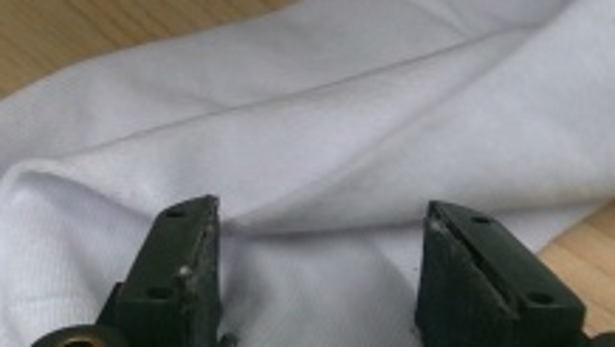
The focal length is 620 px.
Q: If I'm looking through this camera, how far away is the sock near <280, 176>?
A: Roughly 105 mm.
Q: Give me the depth of the spot at <159, 297>.
A: Roughly 69 mm.
Q: Looking at this photo, is the spot at <568, 150> farther from the camera than the spot at <229, 339>? Answer yes or no.
A: Yes.
Q: In this image, which is closer: the spot at <500, 320> or the spot at <94, 260>?
A: The spot at <500, 320>.
Q: Find the distance between the spot at <317, 32> and the camera.
A: Roughly 153 mm.
Q: Tell me how far into the scene the spot at <362, 320> sits, measured from the camera.
A: Roughly 96 mm.
